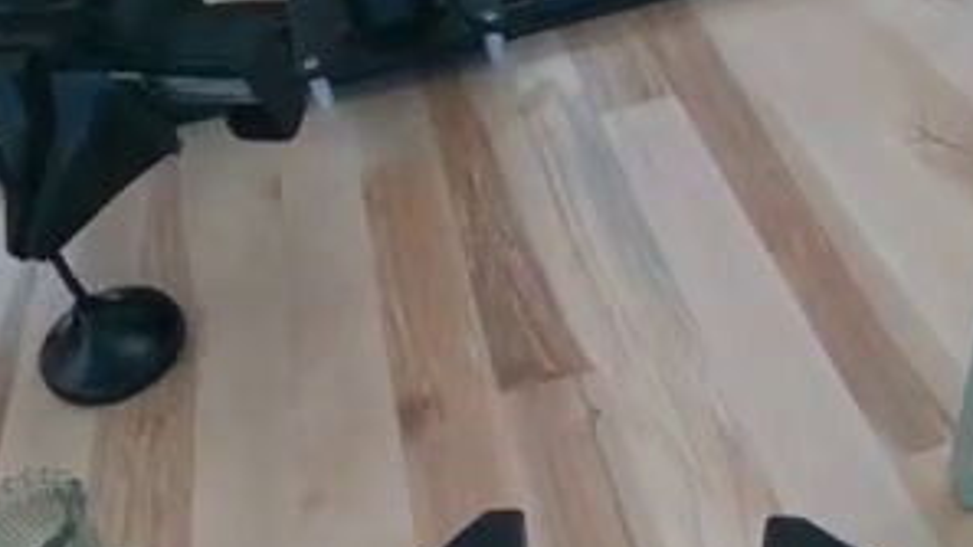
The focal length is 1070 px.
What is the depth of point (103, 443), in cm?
46.2
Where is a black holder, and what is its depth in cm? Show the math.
Position in the image: (109, 319)
Endpoints: (54, 327), (184, 345)
Size in the image = √((184 − 54)² + (345 − 327)²) = 131 px
True size ≈ 6.2 cm
Depth = focal length × true size ÷ size in the image = 1070 × 6.2 ÷ 131 = 50.6 cm
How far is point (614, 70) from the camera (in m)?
0.61
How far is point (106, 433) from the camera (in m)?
0.47
